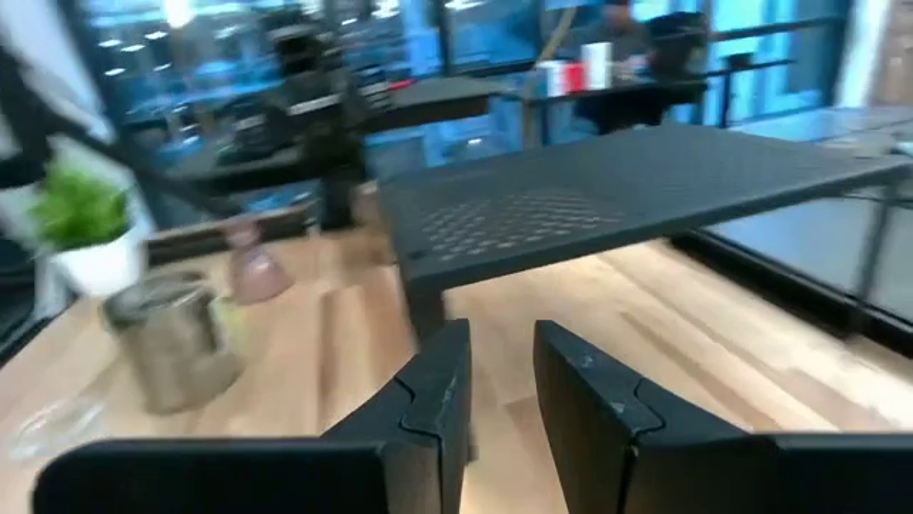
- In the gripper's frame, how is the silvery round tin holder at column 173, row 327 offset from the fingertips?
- Left 232 millimetres, down 115 millimetres, forward 211 millimetres.
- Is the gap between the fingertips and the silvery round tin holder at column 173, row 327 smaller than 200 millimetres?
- Nope.
